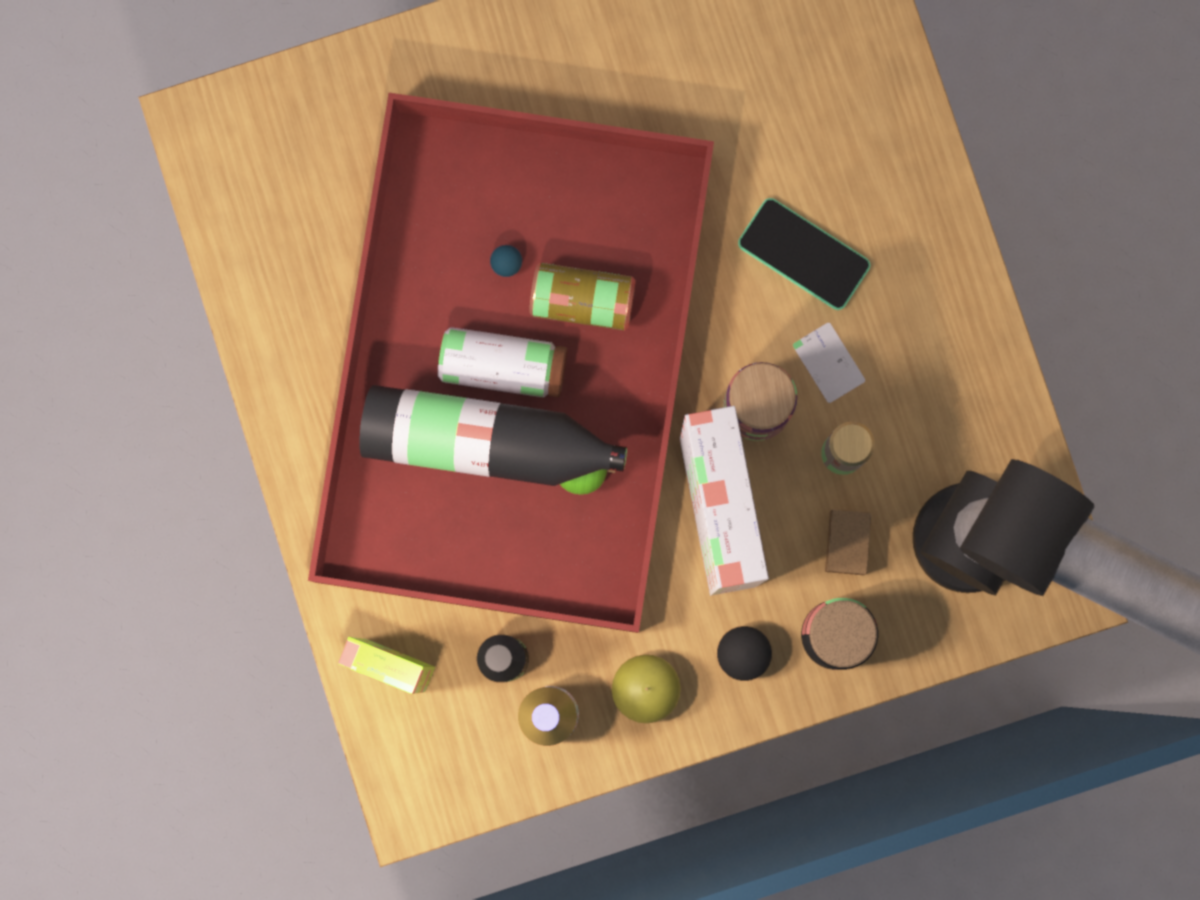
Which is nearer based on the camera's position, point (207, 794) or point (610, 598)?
point (610, 598)

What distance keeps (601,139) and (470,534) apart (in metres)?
0.513

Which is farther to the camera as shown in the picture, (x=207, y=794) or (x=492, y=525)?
(x=207, y=794)

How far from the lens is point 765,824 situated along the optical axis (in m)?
3.374

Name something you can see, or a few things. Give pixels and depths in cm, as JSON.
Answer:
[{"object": "ball", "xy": [506, 260], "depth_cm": 303.9}, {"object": "phone", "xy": [804, 254], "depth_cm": 307.0}]

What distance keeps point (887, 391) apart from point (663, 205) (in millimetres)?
359

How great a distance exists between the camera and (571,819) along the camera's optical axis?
3769 millimetres

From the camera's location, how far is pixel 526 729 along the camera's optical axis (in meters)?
2.883

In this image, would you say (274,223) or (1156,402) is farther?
(1156,402)

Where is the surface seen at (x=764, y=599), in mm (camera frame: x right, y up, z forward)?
(201, -183, 3042)

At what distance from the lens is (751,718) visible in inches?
119.28

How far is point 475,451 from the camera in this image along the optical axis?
9.591 ft

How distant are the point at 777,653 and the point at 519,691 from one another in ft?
1.043

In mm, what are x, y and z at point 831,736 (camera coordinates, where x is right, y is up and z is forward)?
(351, -434, 3776)

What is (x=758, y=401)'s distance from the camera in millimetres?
2933

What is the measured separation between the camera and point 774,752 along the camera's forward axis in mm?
3775

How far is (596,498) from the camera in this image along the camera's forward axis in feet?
10.014

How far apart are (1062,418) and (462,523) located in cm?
117.0
